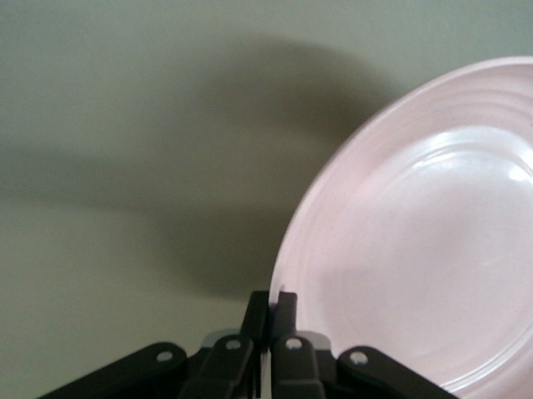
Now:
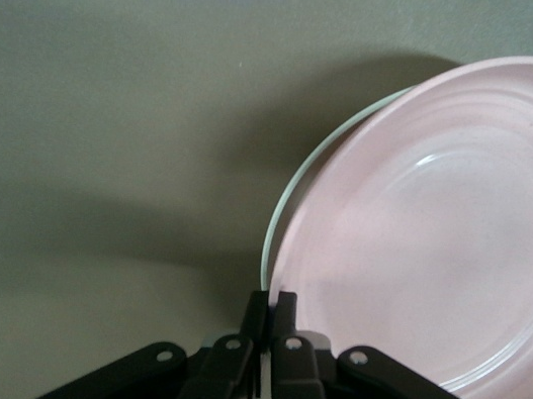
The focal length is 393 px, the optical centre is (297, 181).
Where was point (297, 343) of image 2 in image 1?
on the gripper
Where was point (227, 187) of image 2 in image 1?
hidden
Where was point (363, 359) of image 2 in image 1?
on the gripper
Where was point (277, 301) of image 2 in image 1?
on the gripper
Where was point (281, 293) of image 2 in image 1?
on the gripper
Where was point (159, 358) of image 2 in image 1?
on the gripper
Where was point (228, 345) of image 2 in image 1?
on the gripper
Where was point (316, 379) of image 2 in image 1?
on the gripper
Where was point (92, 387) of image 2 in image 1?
on the gripper
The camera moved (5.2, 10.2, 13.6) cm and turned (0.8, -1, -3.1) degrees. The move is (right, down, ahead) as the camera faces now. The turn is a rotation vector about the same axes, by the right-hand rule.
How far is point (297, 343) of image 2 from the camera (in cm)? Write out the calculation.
In image 1: it moves with the camera, so can't triangulate
Depth by eye ≈ 11.8 cm
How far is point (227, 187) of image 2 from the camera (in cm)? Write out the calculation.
In image 1: hidden, so can't triangulate
Depth by eye ≈ 19.4 cm
